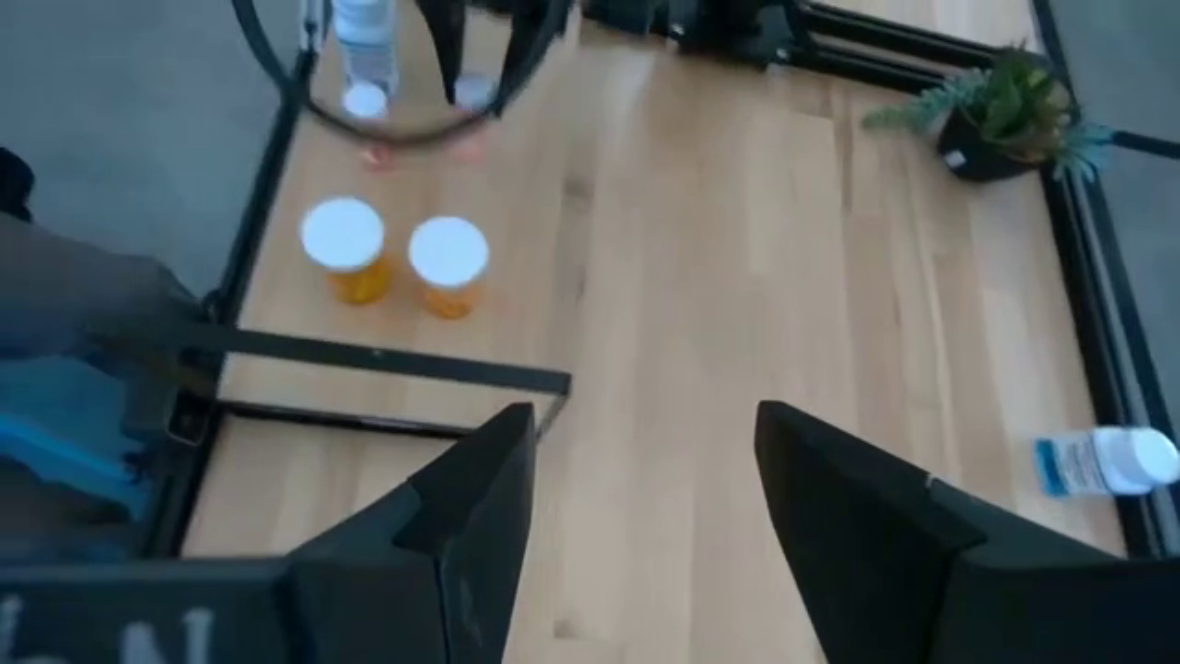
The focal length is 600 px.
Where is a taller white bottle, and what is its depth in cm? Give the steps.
Pixel: (371, 54)
Edges: (342, 49), (396, 47)
Size in the image = sqrt((396 - 342)^2 + (49 - 47)^2) = 54 px
Real size: about 3.5 cm
Depth = focal length * real size / size in the image = 600 * 3.5 / 54 = 38.9 cm
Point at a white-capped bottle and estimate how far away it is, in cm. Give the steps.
Pixel: (1109, 460)
Edges: (1107, 426), (1108, 493)
Size in the image = sqrt((1108 - 1107)^2 + (493 - 426)^2) = 67 px
Real size: about 5.1 cm
Depth = focal length * real size / size in the image = 600 * 5.1 / 67 = 45.7 cm
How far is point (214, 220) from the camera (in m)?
1.332
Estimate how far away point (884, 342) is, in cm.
52.2
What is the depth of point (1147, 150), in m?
1.990
